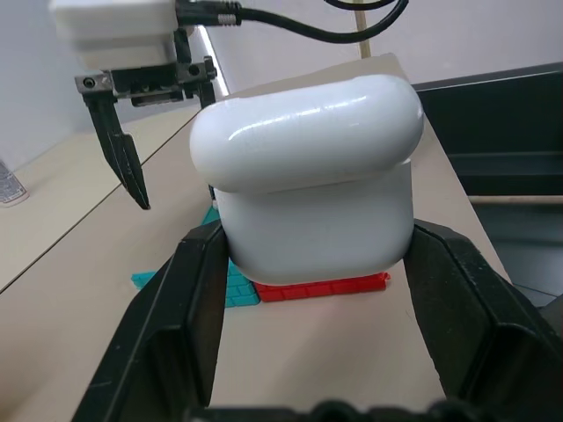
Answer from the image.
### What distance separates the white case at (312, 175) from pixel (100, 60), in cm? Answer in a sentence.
The estimated distance from pixel (100, 60) to the white case at (312, 175) is 12 cm.

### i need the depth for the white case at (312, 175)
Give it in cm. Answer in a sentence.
The estimated depth of the white case at (312, 175) from the camera is 7 cm.

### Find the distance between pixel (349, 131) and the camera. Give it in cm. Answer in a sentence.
The camera sees pixel (349, 131) at a depth of 7 cm.

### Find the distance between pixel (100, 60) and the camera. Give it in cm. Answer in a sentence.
The camera sees pixel (100, 60) at a depth of 14 cm.

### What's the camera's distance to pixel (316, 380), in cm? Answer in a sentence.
The camera sees pixel (316, 380) at a depth of 15 cm.

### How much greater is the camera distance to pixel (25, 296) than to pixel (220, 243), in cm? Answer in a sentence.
Depth-wise, pixel (25, 296) exceeds pixel (220, 243) by 19 cm.

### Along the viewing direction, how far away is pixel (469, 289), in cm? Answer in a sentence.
From where the picture was taken, pixel (469, 289) is about 6 cm away.

